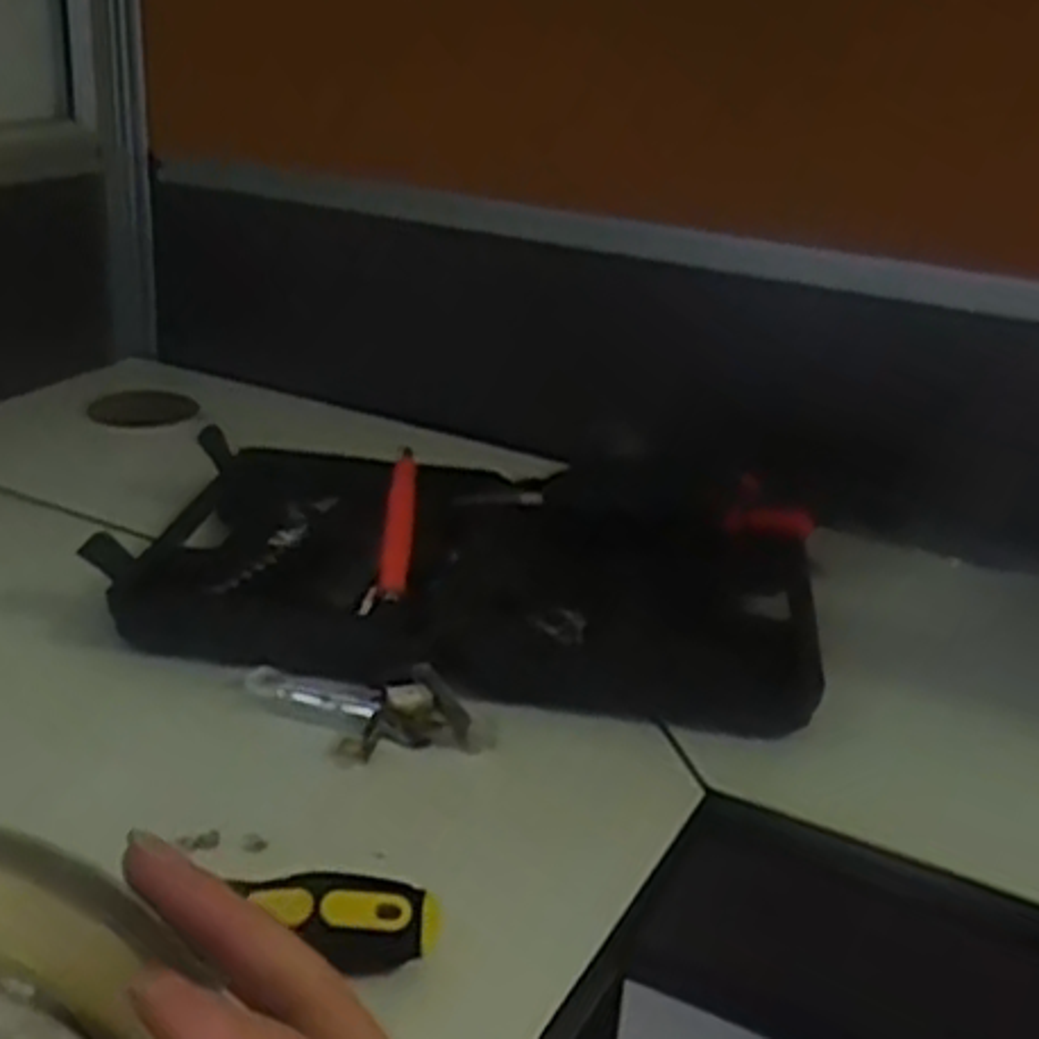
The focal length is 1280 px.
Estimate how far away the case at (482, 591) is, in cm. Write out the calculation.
Edges: (78, 548), (820, 647)
Real size ≈ 39.8 cm
Apparent size = √((820 − 78)² + (647 − 548)²) = 749 px
Depth = focal length × real size ÷ apparent size = 1280 × 39.8 ÷ 749 = 68.0 cm
